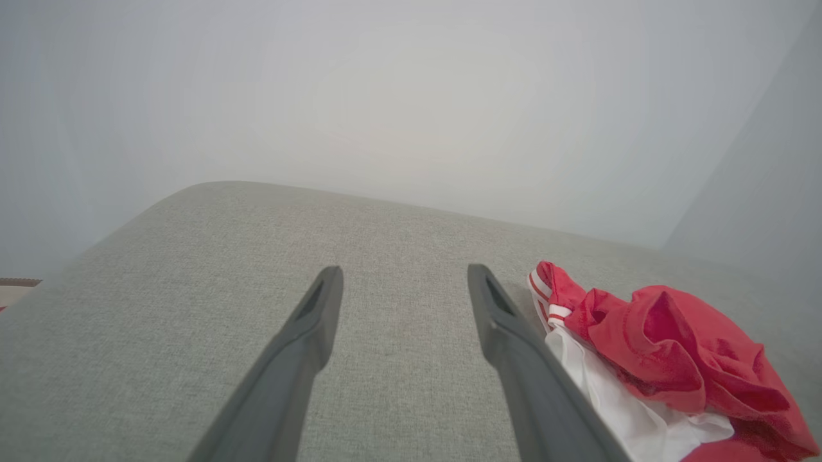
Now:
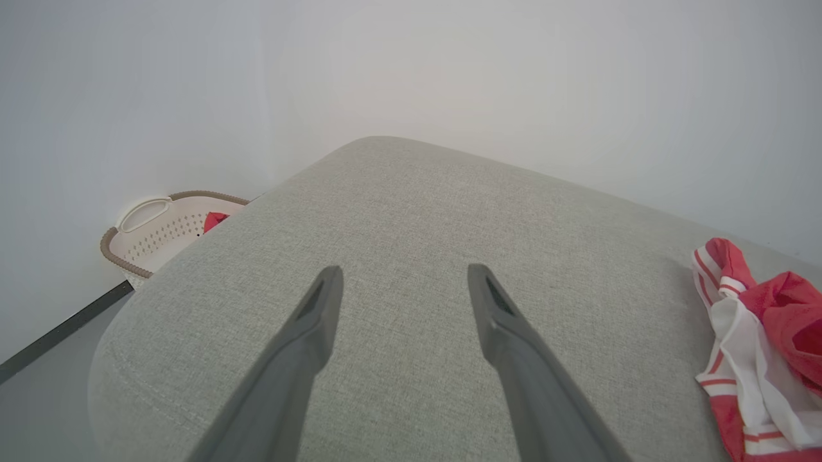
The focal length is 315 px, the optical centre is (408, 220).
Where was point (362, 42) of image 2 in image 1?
[183, 74]
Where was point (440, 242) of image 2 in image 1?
[255, 325]
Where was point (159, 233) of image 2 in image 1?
out of view
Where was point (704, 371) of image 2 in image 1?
hidden
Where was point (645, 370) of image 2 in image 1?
[486, 435]
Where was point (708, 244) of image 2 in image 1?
[537, 268]
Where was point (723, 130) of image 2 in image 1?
[552, 140]
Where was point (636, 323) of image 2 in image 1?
[477, 374]
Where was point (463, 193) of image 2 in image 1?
[297, 248]
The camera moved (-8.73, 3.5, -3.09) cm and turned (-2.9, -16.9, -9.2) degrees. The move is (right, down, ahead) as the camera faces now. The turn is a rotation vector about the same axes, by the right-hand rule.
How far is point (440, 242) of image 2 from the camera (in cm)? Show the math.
In image 1: (255, 325)
Lens distortion: small
With the camera's turn undone = (255, 325) rotated by (2.9, 16.9, 9.2) degrees = (347, 283)
Parallax in x = 347 - 440 = -93 px
Pixels from centre = 347 - 408 = -61 px
Depth = (focal length * move right - pixels from centre * move ahead) / parallax = (315 * (-8.73) - (-61) * (-3.09)) / (-93) = (-2749.95 - 188.49) / (-93) = -2938.44 / (-93) = 31.6 cm
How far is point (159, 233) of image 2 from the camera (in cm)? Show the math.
In image 1: out of view, so can't triangulate
Depth: about 60.3 cm
